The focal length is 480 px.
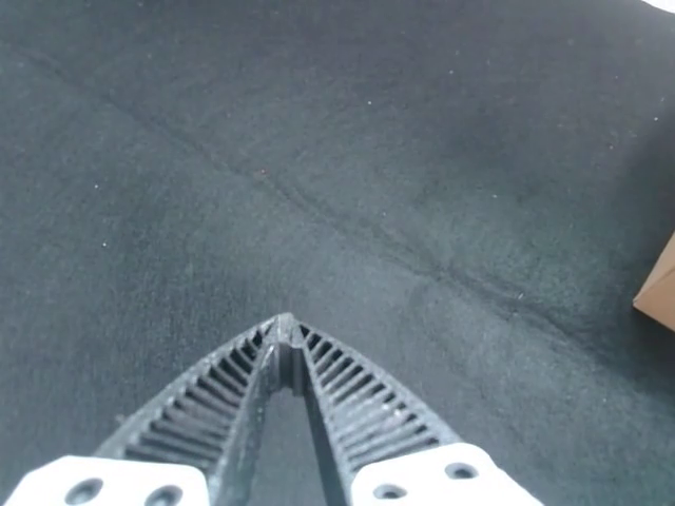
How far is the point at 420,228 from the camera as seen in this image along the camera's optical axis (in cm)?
22.3

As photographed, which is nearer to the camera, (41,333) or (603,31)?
(41,333)

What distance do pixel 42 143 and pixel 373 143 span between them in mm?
168

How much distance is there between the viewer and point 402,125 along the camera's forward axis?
0.852 ft

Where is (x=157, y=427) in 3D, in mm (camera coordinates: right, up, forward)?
(-32, -31, 86)

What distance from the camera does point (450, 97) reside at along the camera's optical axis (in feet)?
0.90

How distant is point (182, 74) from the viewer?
0.903ft

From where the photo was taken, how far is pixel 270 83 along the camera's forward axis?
0.27 m

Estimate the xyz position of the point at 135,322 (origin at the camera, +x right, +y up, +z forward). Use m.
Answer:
(-0.081, -0.027, 0.192)

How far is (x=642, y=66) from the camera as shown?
298 millimetres

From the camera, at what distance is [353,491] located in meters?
0.07

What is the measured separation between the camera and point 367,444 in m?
0.09

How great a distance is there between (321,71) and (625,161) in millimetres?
175

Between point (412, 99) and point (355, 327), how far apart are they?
0.477 feet

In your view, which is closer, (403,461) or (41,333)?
(403,461)

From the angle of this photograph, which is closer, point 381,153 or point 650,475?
point 650,475

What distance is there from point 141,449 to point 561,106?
0.911 feet

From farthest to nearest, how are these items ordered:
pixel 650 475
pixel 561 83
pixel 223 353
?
1. pixel 561 83
2. pixel 650 475
3. pixel 223 353

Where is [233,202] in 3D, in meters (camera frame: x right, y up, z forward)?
(-0.049, 0.024, 0.226)

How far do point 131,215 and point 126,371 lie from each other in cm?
7.5

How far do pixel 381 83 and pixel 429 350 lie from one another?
0.16m

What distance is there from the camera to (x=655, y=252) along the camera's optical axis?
8.70 inches

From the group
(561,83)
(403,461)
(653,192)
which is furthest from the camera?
(561,83)
